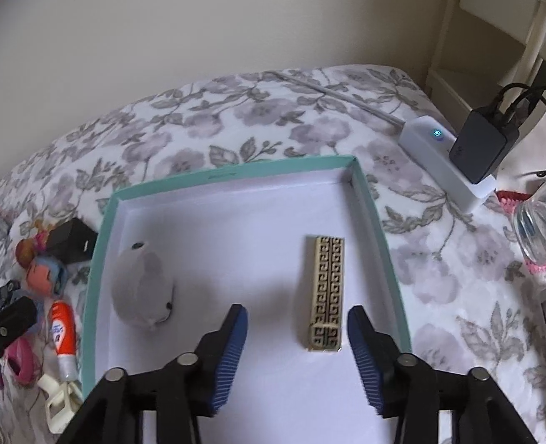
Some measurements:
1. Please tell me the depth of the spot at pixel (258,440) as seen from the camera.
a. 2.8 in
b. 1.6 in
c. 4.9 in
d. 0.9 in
c. 4.9 in
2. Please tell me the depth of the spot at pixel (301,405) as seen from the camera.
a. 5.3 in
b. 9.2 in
a. 5.3 in
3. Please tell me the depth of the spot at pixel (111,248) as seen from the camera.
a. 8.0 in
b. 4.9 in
a. 8.0 in
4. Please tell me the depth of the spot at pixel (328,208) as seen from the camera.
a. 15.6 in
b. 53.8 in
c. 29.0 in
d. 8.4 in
d. 8.4 in
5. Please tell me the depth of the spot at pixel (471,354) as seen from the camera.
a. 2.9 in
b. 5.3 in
b. 5.3 in
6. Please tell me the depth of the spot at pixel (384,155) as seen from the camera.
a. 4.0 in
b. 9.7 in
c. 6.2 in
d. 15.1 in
b. 9.7 in
